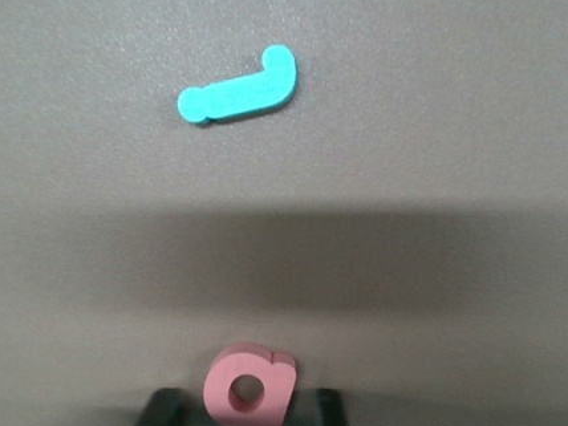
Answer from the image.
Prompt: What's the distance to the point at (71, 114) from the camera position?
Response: Roughly 147 millimeters.

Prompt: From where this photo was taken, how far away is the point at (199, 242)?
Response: 151 millimeters.

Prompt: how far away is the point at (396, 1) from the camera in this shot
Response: 143 millimeters or so.

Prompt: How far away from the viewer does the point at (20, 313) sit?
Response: 154 millimeters, roughly.

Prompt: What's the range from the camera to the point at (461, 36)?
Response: Maybe 144 millimeters.

